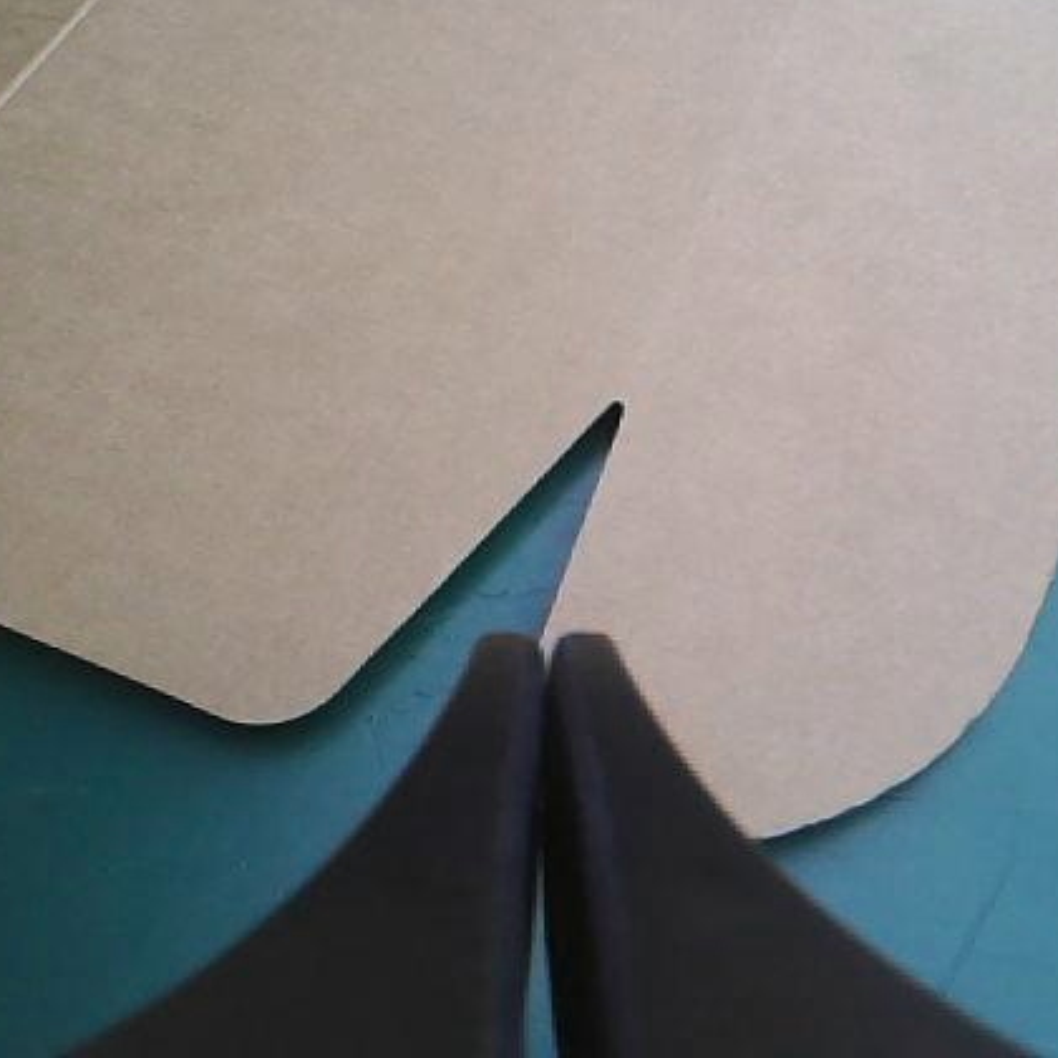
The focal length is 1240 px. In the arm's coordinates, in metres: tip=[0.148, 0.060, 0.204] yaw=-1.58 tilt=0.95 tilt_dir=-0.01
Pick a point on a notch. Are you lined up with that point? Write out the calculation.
Notch: at (608, 424)
Going straight down, the gripper lands at: (520, 955)
Gap right in the image: about 0.018 m
Gap up in the image: about 0.112 m
Image right, in the arm's axes = (cos(yaw), sin(yaw)) = (cos(-1.58), sin(-1.58)) = (-0.009, -1.000)
Image up, in the arm's axes = (-sin(yaw), cos(yaw)) = (1.000, -0.009)
Move = gap right * image right + gap up * image up = 0.018 * (-0.009, -1.000) + 0.112 * (1.000, -0.009) = (0.112, -0.019) m
Target = tip + move = (0.148, 0.060) + (0.112, -0.019) = (0.260, 0.041) m
Distance to move = sqrt(0.112^2 + (-0.019)^2) = 0.114 m
Lined up (within 0.02 m)? 0.114 >= 0.02, so no
